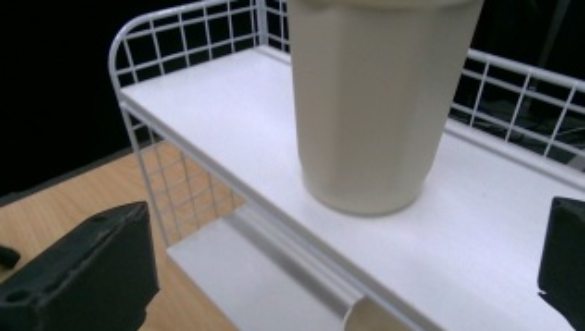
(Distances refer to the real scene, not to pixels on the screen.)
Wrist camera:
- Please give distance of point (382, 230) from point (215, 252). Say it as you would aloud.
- Twenty-seven centimetres
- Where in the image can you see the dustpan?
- Not in the image
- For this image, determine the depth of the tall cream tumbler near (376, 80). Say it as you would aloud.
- Seventeen centimetres
